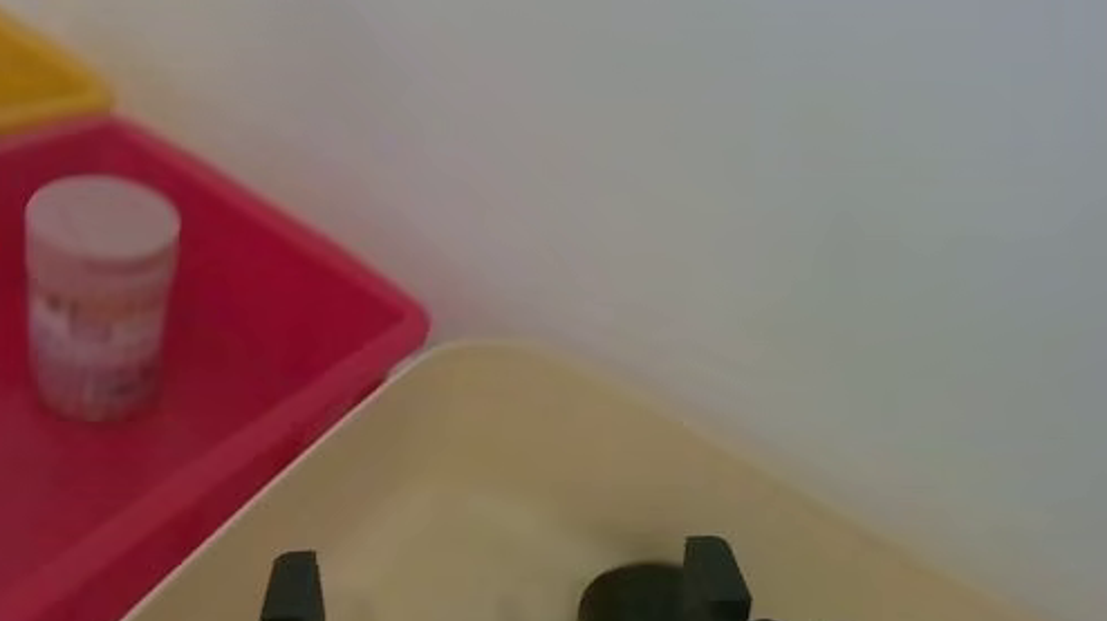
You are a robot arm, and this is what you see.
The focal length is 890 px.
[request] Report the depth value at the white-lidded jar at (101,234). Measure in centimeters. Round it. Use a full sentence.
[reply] The camera sees the white-lidded jar at (101,234) at a depth of 29 cm.
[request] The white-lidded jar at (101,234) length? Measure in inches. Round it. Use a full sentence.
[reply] The longest side of the white-lidded jar at (101,234) is approximately 4 in.
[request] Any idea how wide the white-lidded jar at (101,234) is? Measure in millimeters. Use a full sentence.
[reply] The span of the white-lidded jar at (101,234) from edge to edge is 44 mm.
